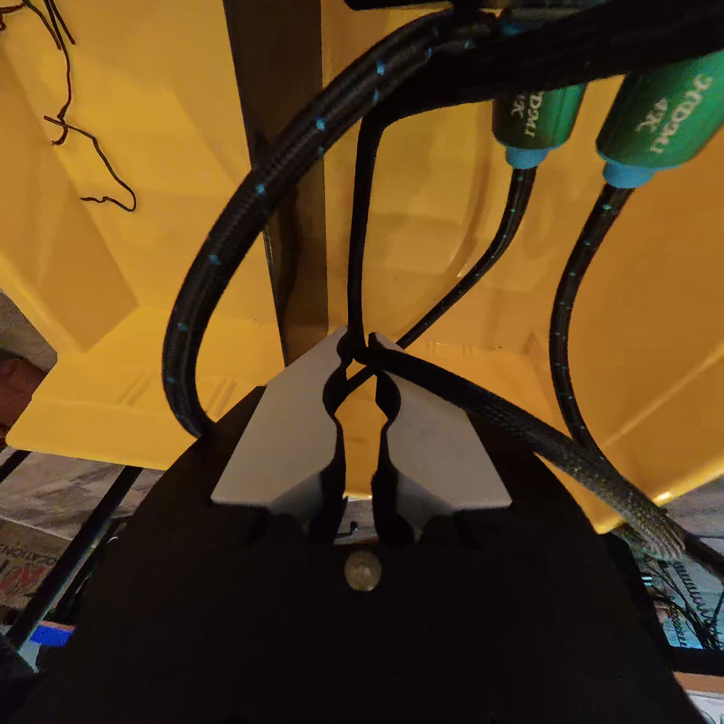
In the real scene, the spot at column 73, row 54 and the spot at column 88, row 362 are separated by 5.6 inches, point to point.
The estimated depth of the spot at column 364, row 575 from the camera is 2.0 inches.
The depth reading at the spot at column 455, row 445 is 3.0 inches.
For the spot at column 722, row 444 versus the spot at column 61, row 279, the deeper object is the spot at column 61, row 279.
